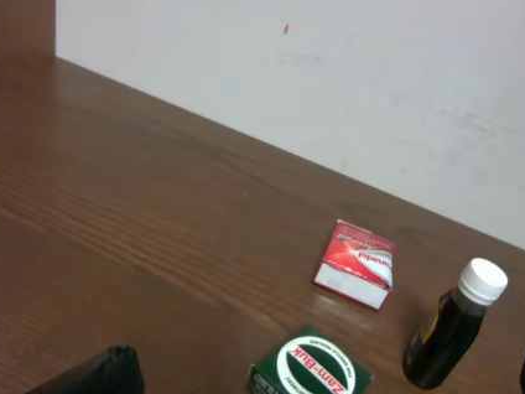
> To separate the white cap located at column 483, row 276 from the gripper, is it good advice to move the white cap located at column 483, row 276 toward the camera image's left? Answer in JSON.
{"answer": "no"}
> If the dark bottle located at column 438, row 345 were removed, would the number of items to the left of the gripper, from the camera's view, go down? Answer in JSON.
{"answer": "no"}
